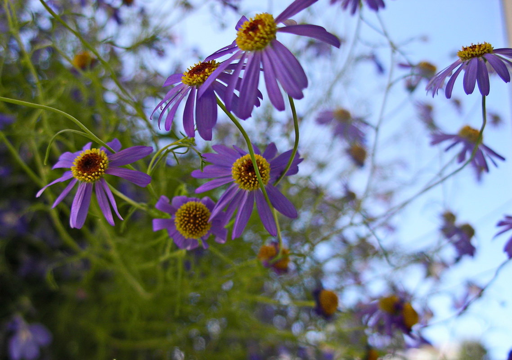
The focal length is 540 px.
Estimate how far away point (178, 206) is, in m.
0.139
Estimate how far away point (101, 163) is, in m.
0.128
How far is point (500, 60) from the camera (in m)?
0.129
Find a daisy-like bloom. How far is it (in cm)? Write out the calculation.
Position in the image: (94, 178)
Endpoints: (52, 206), (150, 147)
Apparent size = √((150 - 52)² + (206 - 147)²) = 114 px
Actual size ≈ 2.7 cm
Depth = focal length · actual size / apparent size = 540 · 2.7 / 114 = 12.8 cm
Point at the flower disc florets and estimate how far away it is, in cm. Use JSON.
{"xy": [256, 33], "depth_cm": 11.2}
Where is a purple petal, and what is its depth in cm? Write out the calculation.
Position in the image: (312, 33)
Endpoints: (279, 28), (339, 40)
Apparent size = √((339 - 279)² + (40 - 28)²) = 61 px
Actual size ≈ 1.2 cm
Depth = focal length · actual size / apparent size = 540 · 1.2 / 61 = 10.6 cm
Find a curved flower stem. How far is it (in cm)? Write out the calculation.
Position in the image: (253, 162)
Endpoints: (217, 97), (282, 240)
Apparent size = √((282 - 217)² + (240 - 97)²) = 157 px
Actual size ≈ 3.0 cm
Depth = focal length · actual size / apparent size = 540 · 3.0 / 157 = 10.3 cm
